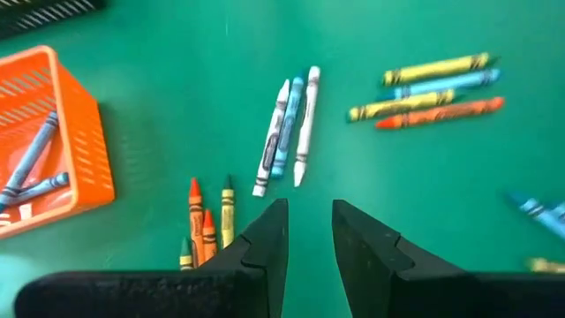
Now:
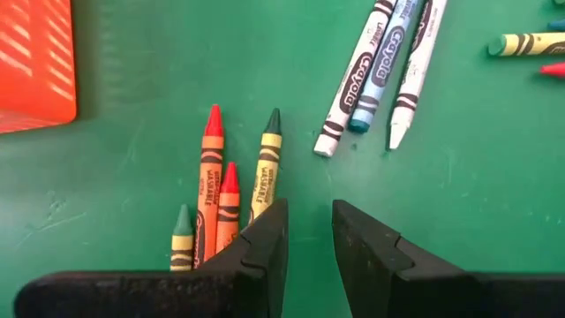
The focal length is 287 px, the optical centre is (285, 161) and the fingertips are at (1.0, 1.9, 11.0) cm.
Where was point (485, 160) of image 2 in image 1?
[352, 184]
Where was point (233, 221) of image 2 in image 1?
[213, 242]
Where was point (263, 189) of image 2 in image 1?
[226, 222]
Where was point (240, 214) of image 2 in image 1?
[216, 238]
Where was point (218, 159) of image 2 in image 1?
[199, 209]
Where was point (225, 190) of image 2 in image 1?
[205, 226]
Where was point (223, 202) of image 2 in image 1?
[205, 233]
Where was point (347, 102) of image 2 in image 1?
[266, 164]
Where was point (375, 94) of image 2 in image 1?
[282, 156]
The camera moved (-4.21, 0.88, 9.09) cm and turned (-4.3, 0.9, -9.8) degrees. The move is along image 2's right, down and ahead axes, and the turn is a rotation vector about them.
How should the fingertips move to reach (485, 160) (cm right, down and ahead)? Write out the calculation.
Match in image 1: (352, 184)
Lens distortion: small
With the camera's turn undone = (352, 184) rotated by (4.3, -0.9, 9.8) degrees = (344, 173)
Disparity in x = 344 - 485 = -141 px
Pixels from centre = 344 - 285 = 59 px
Depth = (focal length × move right - pixels from centre × move ahead) / disparity = (287 × (-4.21) - 59 × 9.09) / (-141) = (-1208.27 - 536.31) / (-141) = -1744.58 / (-141) = 12.4 cm
Right of the camera ≈ 8.8 cm
Down from the camera ≈ -0.1 cm
Offset = (right, down, depth) - fingertips = (8.8, -0.1, 12.4) - (1.0, 1.9, 11.0) = (7.8, -2.0, 1.4) cm
Between the fingers? no
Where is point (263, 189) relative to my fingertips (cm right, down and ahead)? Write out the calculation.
Match in image 1: (226, 222)
Lens distortion: small
With the camera's turn undone = (226, 222) rotated by (4.3, -0.9, 9.8) degrees = (214, 189)
Disparity in x = 214 - 263 = -49 px
Pixels from centre = 214 - 285 = -71 px
Depth = (focal length × move right - pixels from centre × move ahead) / disparity = (287 × (-4.21) - (-71) × 9.09) / (-49) = (-1208.27 - (-645.39)) / (-49) = -562.88 / (-49) = 11.5 cm
Right of the camera = (x - centre x) × depth / focal length = (263 - 285) × 11.5 / 287 = -0.9 cm
Down from the camera = (y - centre y) × depth / focal length = (189 - 161) × 11.5 / 287 = 1.1 cm
Offset = (right, down, depth) - fingertips = (-0.9, 1.1, 11.5) - (1.0, 1.9, 11.0) = (-1.9, -0.8, 0.5) cm
Between the fingers? maybe
